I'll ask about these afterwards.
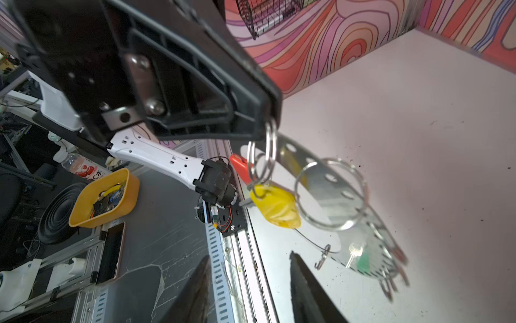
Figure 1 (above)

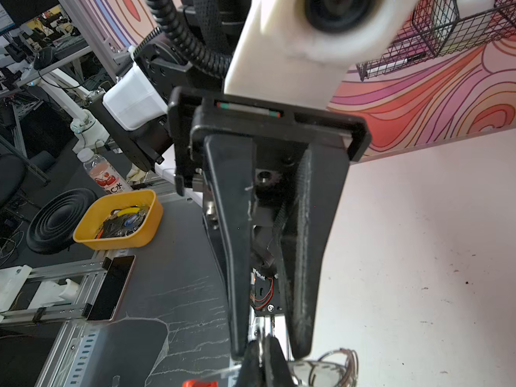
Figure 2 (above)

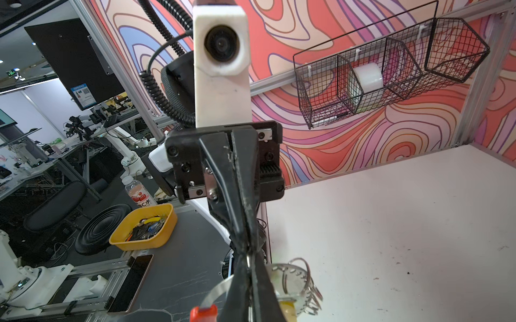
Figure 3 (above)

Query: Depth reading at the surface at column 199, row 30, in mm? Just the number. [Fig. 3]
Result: 101
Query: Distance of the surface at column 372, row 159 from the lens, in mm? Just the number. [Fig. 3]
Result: 717
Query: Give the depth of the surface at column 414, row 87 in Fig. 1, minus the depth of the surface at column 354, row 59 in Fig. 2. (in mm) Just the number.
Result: 420
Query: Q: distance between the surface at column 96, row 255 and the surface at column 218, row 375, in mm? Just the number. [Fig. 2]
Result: 504
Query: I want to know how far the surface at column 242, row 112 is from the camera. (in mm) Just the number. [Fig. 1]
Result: 61
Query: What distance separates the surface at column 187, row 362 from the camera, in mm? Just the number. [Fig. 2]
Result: 491
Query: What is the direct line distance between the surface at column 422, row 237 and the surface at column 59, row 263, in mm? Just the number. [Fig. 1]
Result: 1073
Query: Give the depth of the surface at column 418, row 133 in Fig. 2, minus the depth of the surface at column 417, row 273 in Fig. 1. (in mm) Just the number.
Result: 383
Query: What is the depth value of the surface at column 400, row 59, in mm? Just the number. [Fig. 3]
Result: 517
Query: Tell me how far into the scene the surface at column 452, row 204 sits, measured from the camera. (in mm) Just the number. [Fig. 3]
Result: 484
